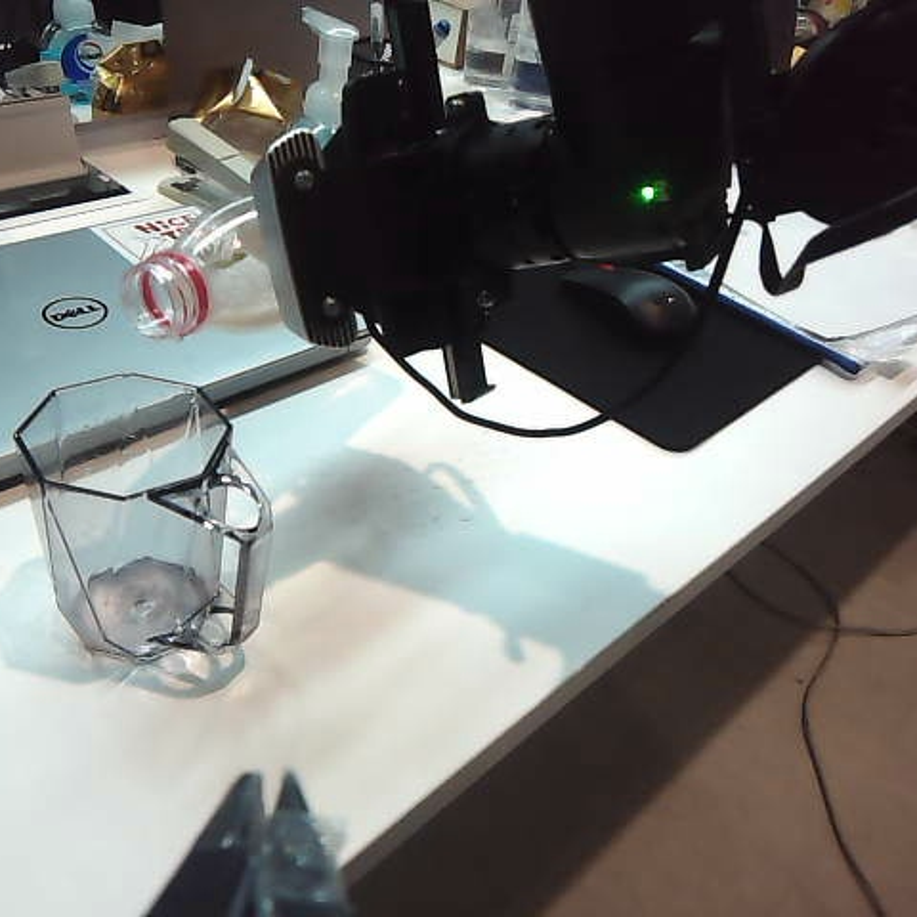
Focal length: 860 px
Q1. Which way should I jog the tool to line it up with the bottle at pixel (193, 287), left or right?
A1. left

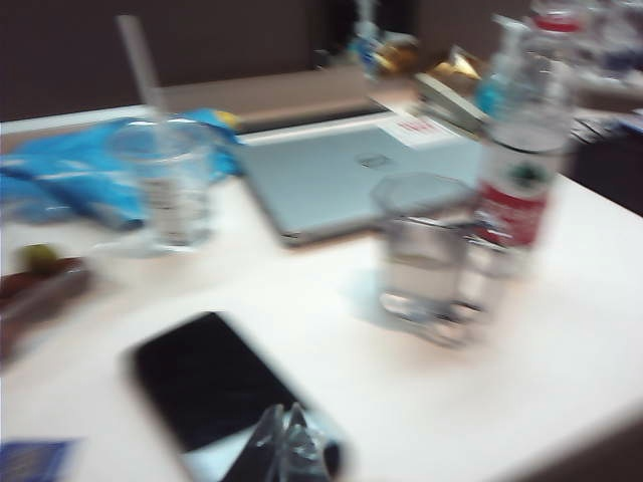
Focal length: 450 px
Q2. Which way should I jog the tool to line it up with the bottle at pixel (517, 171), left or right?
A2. right

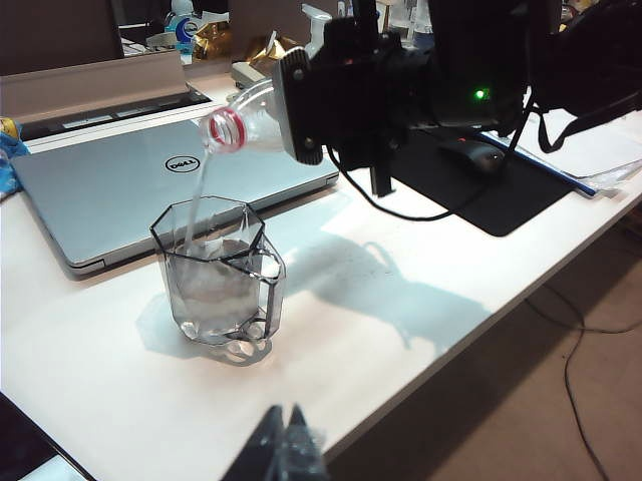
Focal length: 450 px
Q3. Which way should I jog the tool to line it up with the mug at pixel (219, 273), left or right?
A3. left

